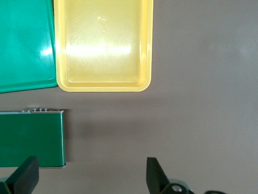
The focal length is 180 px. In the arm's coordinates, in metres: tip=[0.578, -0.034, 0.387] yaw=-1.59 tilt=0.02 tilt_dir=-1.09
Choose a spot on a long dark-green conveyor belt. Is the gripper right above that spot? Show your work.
Long dark-green conveyor belt: pixel (6, 139)
Spot straight below the gripper: (99, 101)
Gap right in the image ~ -0.248 m
Gap up in the image ~ -0.090 m
Image right, in the arm's axes = (cos(yaw), sin(yaw)) = (cos(-1.59), sin(-1.59)) = (-0.019, -1.000)
Image up, in the arm's axes = (-sin(yaw), cos(yaw)) = (1.000, -0.019)
Move = gap right * image right + gap up * image up = -0.248 * (-0.019, -1.000) + (-0.090) * (1.000, -0.019) = (-0.085, 0.250) m
Target = tip + move = (0.578, -0.034) + (-0.085, 0.250) = (0.493, 0.216) m
Distance to move = sqrt((-0.085)**2 + 0.250**2) = 0.264 m
Lined up (within 0.02 m)? 0.264 >= 0.02, so no
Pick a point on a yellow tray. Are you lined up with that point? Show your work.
Yellow tray: pixel (103, 37)
Spot straight below the gripper: (99, 101)
Gap right in the image ~ 0.016 m
Gap up in the image ~ 0.185 m
Image right, in the arm's axes = (cos(yaw), sin(yaw)) = (cos(-1.59), sin(-1.59)) = (-0.019, -1.000)
Image up, in the arm's axes = (-sin(yaw), cos(yaw)) = (1.000, -0.019)
Move = gap right * image right + gap up * image up = 0.016 * (-0.019, -1.000) + 0.185 * (1.000, -0.019) = (0.185, -0.020) m
Target = tip + move = (0.578, -0.034) + (0.185, -0.020) = (0.763, -0.054) m
Distance to move = sqrt(0.185**2 + (-0.020)**2) = 0.186 m
Lined up (within 0.02 m)? 0.186 >= 0.02, so no
